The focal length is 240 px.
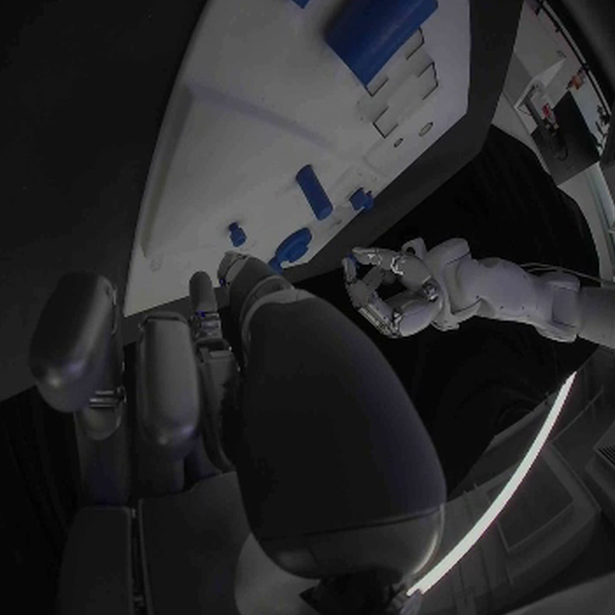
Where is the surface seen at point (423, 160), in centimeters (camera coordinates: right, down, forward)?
(21.5, -21.1, 38.2)

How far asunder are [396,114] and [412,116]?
0.059m

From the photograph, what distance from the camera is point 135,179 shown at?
0.353ft

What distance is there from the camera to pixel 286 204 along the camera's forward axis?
0.713 feet

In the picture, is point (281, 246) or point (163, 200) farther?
point (281, 246)

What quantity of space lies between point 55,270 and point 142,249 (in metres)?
0.067

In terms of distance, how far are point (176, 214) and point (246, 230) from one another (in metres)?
0.087

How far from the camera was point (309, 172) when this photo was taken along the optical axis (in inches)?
7.18

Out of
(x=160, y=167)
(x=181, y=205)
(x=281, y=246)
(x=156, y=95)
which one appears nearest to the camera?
(x=156, y=95)

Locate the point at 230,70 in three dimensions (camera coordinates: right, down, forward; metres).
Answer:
(-0.032, -0.093, 0.090)

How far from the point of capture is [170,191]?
111 millimetres

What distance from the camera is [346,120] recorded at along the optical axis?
0.593ft

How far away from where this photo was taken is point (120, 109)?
7.2cm

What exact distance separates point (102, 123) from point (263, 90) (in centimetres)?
8.6

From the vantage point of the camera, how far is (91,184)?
86mm

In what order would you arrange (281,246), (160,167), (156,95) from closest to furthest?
(156,95)
(160,167)
(281,246)

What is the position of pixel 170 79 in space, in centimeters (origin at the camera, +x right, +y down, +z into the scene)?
(-5.8, -8.8, 8.0)

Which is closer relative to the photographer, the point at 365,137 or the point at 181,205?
the point at 181,205

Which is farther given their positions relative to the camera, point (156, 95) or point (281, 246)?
point (281, 246)

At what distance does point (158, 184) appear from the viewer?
4.21 inches

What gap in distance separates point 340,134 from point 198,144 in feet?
0.457

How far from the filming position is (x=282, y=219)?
0.248m

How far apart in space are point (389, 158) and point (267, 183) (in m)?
0.205
